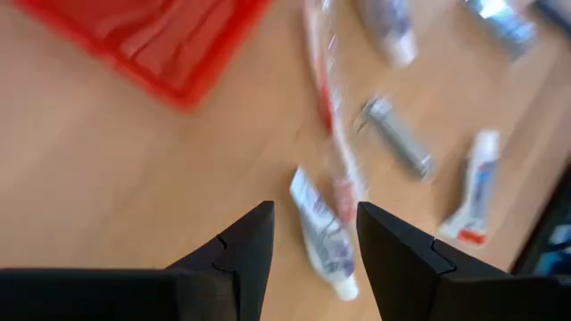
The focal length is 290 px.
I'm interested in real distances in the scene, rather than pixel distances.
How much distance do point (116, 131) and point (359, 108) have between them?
0.16 meters

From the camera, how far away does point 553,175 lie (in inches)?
11.95

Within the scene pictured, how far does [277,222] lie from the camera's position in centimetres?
20.1

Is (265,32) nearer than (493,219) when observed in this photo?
Yes

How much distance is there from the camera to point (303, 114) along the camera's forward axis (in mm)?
202

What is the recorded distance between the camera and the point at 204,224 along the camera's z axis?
18.4cm

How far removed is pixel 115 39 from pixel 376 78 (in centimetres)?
17.4

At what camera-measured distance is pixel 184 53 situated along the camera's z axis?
173mm

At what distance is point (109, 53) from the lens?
0.16 meters

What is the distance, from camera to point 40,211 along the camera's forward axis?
0.15 metres

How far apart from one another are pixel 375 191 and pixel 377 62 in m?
0.10

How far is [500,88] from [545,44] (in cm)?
7.5

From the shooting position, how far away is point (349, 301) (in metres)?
0.23

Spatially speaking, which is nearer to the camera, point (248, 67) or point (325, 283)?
point (248, 67)

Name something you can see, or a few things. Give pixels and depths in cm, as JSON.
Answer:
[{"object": "small white tube", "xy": [323, 242], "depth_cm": 20.0}]

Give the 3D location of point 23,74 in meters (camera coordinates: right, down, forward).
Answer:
(-0.136, -0.046, 0.147)

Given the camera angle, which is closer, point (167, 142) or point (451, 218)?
point (167, 142)

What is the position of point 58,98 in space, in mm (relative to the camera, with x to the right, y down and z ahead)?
(-123, -35, 153)
